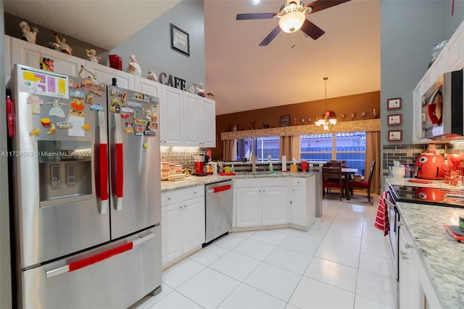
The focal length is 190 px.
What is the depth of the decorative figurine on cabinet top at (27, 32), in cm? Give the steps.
Endpoints: (19, 24), (37, 35)
True size ≈ 17.4 cm
Size in pixels = sqrt((37 - 19)^2 + (35 - 24)^2) = 21 px
Depth = focal length * true size / size in pixels = 190 * 17.4 / 21 = 157.4 cm
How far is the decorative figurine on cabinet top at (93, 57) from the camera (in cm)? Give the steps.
Endpoints: (87, 48), (97, 63)
True size ≈ 18.1 cm
Size in pixels = sqrt((97 - 87)^2 + (63 - 48)^2) = 18 px
Depth = focal length * true size / size in pixels = 190 * 18.1 / 18 = 191.1 cm
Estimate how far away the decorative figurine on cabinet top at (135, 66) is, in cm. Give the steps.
Endpoints: (134, 55), (134, 75)
True size ≈ 24.2 cm
Size in pixels = 75 - 55 = 20 px
Depth = focal length * true size / size in pixels = 190 * 24.2 / 20 = 229.9 cm
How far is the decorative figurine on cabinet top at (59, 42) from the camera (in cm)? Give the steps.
Endpoints: (52, 31), (71, 54)
True size ≈ 29.0 cm
Size in pixels = sqrt((71 - 52)^2 + (54 - 31)^2) = 30 px
Depth = focal length * true size / size in pixels = 190 * 29.0 / 30 = 183.7 cm
